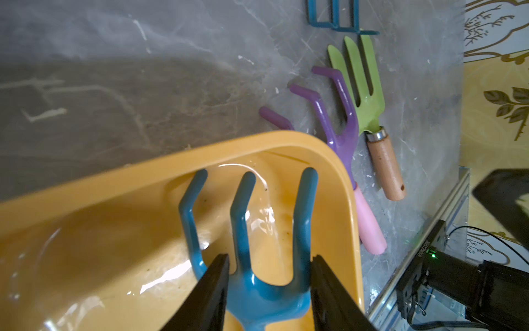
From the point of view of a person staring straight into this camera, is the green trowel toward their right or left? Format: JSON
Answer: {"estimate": "left"}
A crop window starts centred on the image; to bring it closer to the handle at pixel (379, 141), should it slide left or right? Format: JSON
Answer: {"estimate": "right"}
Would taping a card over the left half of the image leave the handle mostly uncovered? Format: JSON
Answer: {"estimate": "yes"}
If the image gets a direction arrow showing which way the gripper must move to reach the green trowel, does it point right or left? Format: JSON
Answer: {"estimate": "right"}
